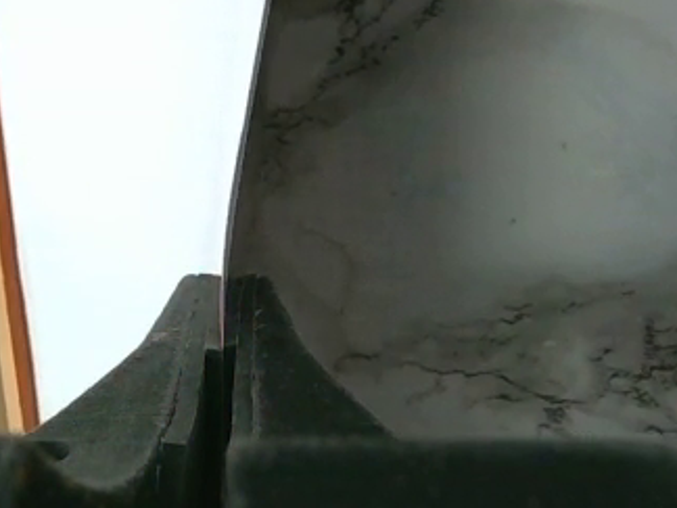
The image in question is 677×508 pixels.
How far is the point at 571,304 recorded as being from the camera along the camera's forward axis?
20.7 cm

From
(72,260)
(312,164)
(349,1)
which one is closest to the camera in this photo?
(349,1)

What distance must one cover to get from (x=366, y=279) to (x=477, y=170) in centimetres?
5.1

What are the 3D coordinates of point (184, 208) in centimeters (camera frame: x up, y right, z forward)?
(1.7, -5.6, 29.3)

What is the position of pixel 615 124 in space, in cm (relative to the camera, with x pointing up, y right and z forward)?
(3.0, 6.3, 19.1)

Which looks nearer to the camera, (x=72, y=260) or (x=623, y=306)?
(x=623, y=306)

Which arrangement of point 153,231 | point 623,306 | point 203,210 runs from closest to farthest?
point 623,306 → point 203,210 → point 153,231

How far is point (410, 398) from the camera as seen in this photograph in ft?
0.800

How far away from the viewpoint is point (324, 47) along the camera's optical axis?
0.787ft

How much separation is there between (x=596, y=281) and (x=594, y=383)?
0.025m

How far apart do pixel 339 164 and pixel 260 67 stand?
43 millimetres

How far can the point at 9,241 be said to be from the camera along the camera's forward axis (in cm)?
35.8

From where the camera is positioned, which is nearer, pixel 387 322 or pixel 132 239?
pixel 387 322

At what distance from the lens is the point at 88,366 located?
0.349m

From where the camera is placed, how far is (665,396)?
0.197 meters

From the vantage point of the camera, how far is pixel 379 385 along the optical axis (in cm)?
25.1

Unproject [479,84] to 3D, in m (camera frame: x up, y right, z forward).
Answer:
(0.043, 0.036, 0.211)

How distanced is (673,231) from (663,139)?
0.020 meters

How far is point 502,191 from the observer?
0.213 metres

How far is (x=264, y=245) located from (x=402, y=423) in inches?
2.82

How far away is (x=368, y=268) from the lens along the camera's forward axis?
245 mm

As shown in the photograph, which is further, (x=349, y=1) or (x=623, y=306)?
(x=349, y=1)
